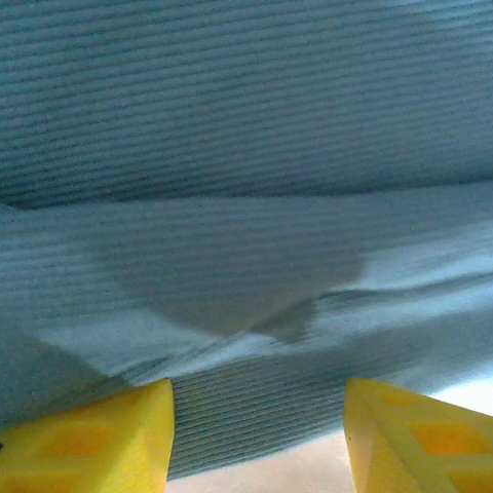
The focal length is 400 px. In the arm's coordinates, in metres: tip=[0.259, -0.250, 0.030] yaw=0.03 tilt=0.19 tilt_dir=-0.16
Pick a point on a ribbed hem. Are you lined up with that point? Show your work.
Ribbed hem: at (262, 401)
Going straight down, the gripper lands at: (259, 400)
Error right in the image ≈ 0.000 m
Error up in the image ≈ 0.002 m
Image right, in the arm's axes = (cos(yaw), sin(yaw)) = (cos(0.03), sin(0.03)) = (1.000, 0.030)
Image up, in the arm's axes = (-sin(yaw), cos(yaw)) = (-0.030, 1.000)
Move = error right × image right + error up × image up = 0.000 × (1.000, 0.030) + 0.002 × (-0.030, 1.000) = (0.000, 0.002) m
New position = tip + move = (0.259, -0.250) + (0.000, 0.002) = (0.259, -0.248) m
Distance to move = √(0.000² + 0.002²) = 0.002 m
Lined up (within 0.02 m)? 0.002 < 0.02, so yes
